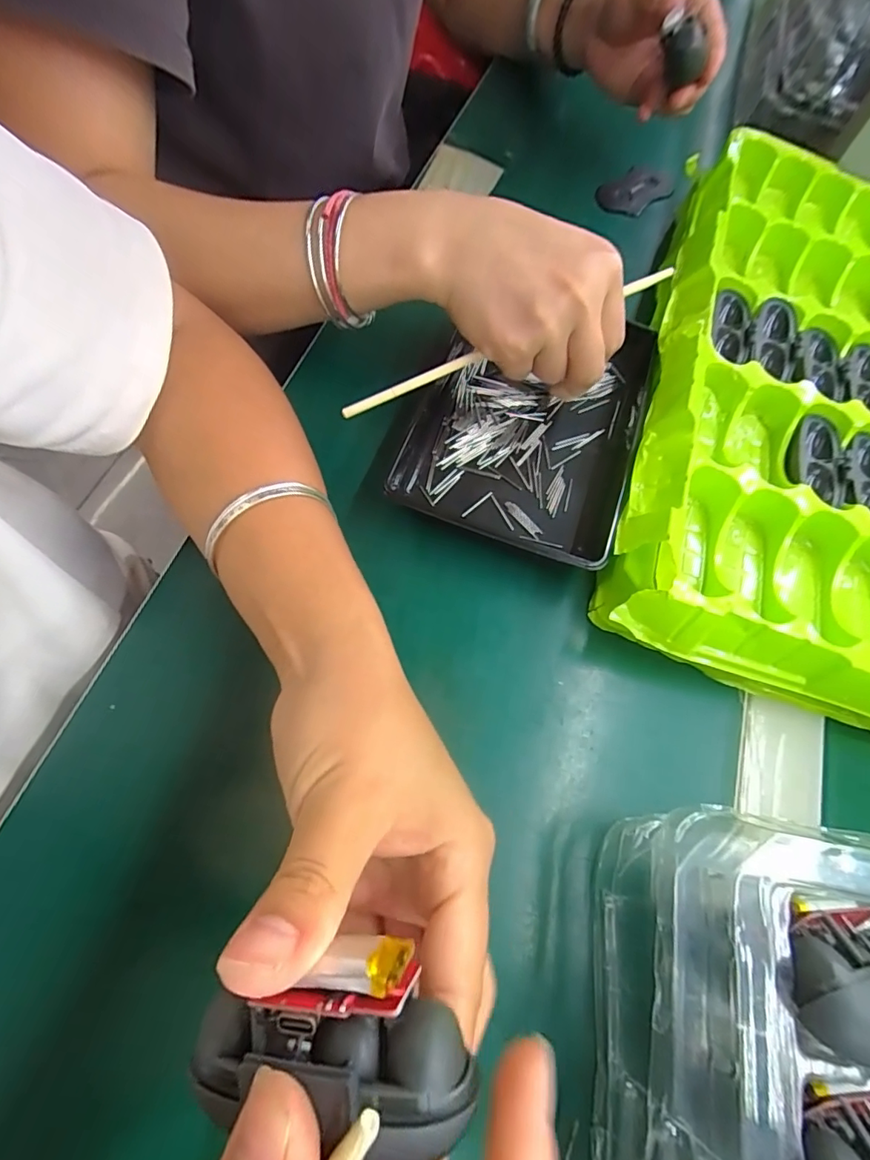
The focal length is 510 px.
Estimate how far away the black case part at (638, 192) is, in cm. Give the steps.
Opposite edges: (602, 210), (664, 176)
Actual size ≈ 6.0 cm
Size in the image = √((664 − 602)² + (210 − 176)²) = 71 px
Depth = focal length × actual size ÷ size in the image = 510 × 6.0 ÷ 71 = 43.1 cm
